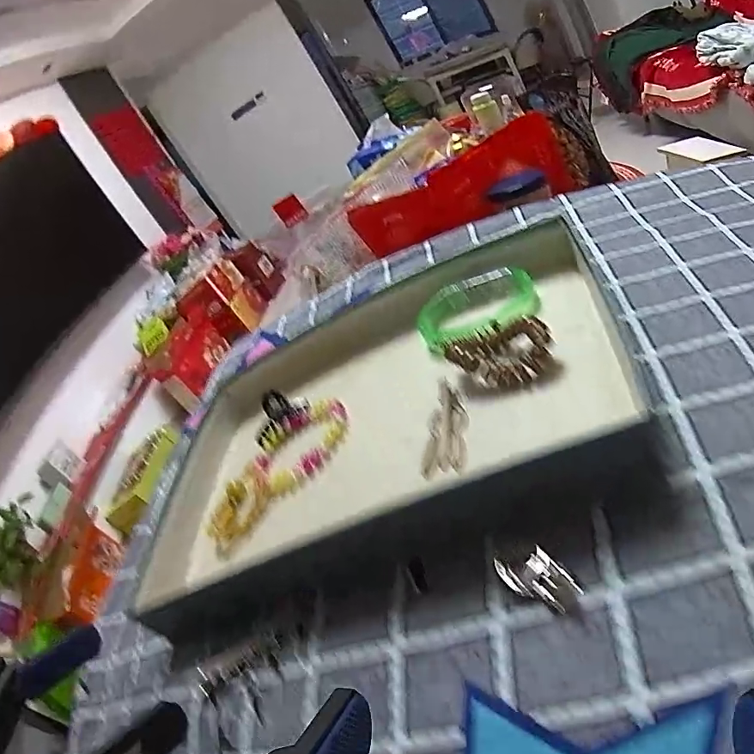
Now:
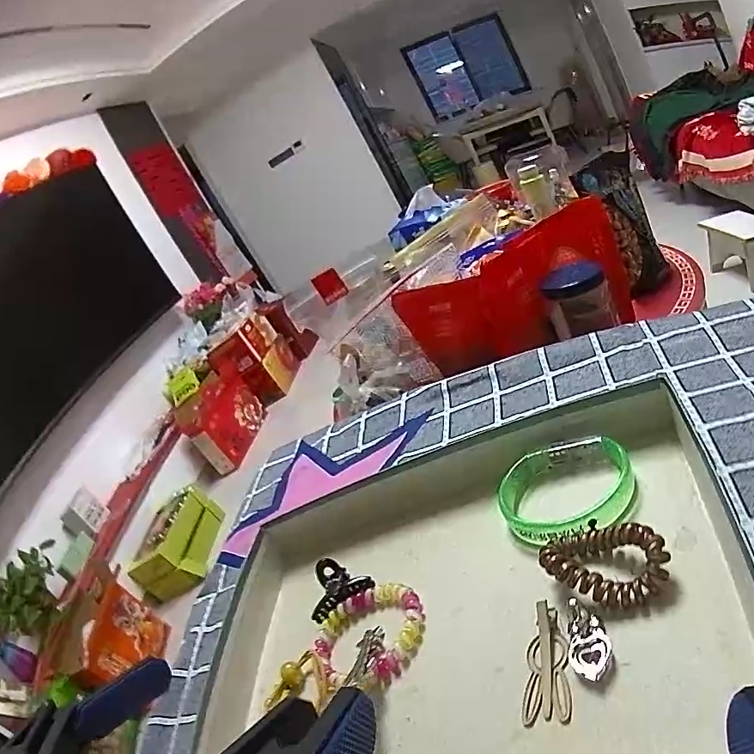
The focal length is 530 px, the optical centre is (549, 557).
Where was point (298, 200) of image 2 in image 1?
[262, 149]
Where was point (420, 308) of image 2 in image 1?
[374, 221]
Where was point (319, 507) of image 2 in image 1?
[268, 361]
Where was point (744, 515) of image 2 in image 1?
[628, 310]
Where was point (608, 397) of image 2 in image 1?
[516, 237]
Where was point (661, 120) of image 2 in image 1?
[624, 55]
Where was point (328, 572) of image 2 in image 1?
[272, 402]
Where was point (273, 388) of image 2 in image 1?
[241, 328]
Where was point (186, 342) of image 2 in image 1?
[155, 293]
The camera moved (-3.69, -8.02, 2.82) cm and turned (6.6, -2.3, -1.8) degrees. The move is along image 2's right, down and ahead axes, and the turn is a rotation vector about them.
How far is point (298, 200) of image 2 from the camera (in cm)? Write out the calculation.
In image 1: (262, 149)
Lens distortion: too large to triangulate
Depth ≈ 333.6 cm
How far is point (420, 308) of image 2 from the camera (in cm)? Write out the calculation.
In image 1: (374, 221)
Lens distortion: too large to triangulate
Depth ≈ 67.7 cm
